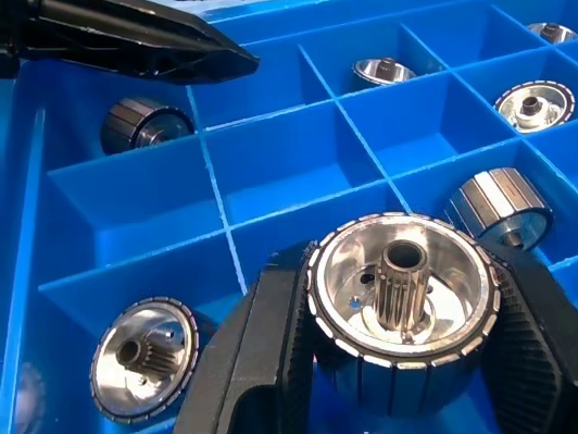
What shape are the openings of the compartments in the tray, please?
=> The compartments have four-sided, roughly rectangular openings.
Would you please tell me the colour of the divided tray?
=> Bright blue
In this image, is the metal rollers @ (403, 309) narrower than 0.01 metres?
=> No
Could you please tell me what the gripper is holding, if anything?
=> A round metal part
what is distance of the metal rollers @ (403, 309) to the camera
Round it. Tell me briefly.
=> Around 0.08 metres.
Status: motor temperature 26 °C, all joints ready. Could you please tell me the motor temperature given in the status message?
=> The motor temperature is 26 °C.
